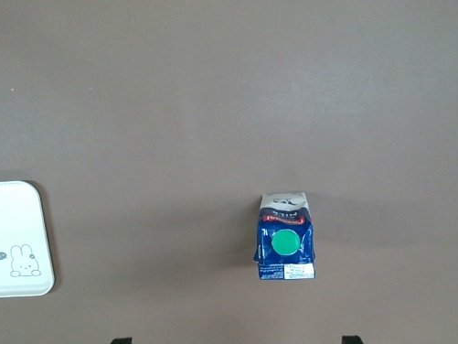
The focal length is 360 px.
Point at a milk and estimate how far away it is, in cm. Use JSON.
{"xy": [284, 247], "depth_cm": 43.8}
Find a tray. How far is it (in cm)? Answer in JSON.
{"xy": [3, 240], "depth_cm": 66.2}
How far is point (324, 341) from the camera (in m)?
0.688
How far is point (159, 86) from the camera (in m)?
0.601
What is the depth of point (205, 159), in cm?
62.4
